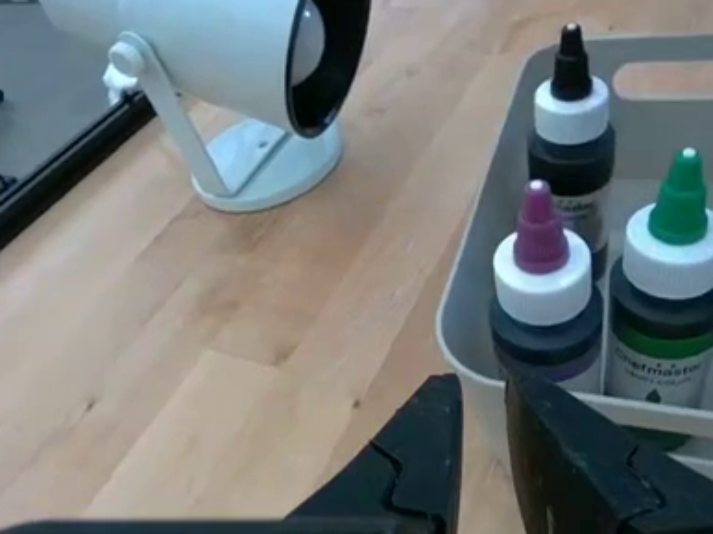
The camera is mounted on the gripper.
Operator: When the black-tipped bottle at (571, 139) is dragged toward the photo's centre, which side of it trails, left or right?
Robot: Right
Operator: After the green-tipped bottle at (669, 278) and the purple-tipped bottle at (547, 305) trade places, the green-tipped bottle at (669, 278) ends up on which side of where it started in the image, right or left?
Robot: Left
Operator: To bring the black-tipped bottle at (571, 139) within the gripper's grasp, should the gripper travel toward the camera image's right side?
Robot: Yes
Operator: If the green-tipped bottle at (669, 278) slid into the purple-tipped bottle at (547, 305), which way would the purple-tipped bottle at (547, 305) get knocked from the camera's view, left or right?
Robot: Left
